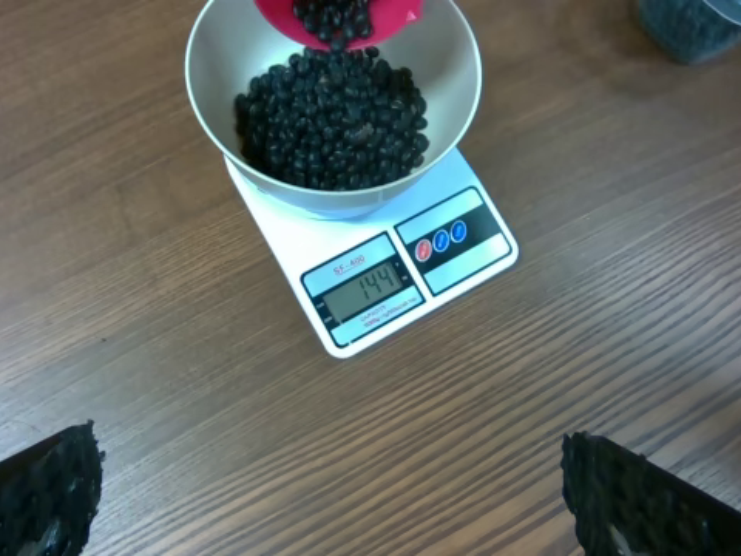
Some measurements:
**Question:** Relative to the gripper, is the bean-filled pink scoop on the left? Answer yes or no.
**Answer:** Yes.

**Question:** Could you tell me the side and height adjustment to line the gripper up with the bowl near <238, 45>?
**Answer:** Left 0.068 meters, up 0.066 meters.

**Question:** How much more forward travel do the fingers need to be level with the grey display?
**Answer:** 0.227 meters.

**Question:** From the camera's perspective on the wrist, up or down to point at the bean-filled pink scoop?
**Answer:** Up.

**Question:** The grey display, left or right of the fingertips, and how much?
**Answer:** Right 0.020 meters.

